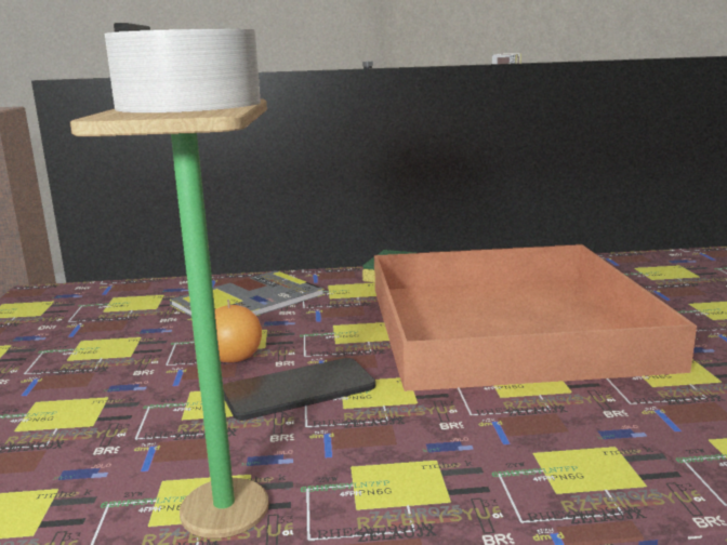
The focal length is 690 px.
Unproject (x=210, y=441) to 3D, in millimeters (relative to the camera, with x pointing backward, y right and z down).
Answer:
(-521, -116, 128)

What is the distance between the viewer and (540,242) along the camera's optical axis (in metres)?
1.440

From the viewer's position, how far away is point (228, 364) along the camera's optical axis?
805mm

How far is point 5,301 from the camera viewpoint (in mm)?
1038

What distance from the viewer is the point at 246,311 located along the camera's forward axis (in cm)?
79.9

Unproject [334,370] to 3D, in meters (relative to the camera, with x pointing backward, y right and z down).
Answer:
(-0.765, -0.032, 0.108)

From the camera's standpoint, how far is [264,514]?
0.538 meters

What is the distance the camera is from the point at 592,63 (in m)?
1.336

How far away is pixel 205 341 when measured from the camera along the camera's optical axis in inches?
19.48

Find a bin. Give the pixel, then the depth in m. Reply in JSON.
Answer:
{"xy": [518, 307], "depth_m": 0.943}

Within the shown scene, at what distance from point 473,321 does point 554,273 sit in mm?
213

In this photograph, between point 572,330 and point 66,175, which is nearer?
point 572,330

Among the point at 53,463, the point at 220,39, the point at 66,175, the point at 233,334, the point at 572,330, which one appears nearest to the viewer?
the point at 220,39

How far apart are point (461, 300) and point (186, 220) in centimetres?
57.7

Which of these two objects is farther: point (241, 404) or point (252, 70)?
point (241, 404)

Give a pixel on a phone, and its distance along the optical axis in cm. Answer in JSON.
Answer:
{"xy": [296, 388], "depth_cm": 72.6}

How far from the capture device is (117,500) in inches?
22.30

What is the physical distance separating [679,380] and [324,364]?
0.384m

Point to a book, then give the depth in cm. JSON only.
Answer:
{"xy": [258, 293], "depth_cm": 100.9}

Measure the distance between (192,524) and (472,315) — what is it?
1.651 feet
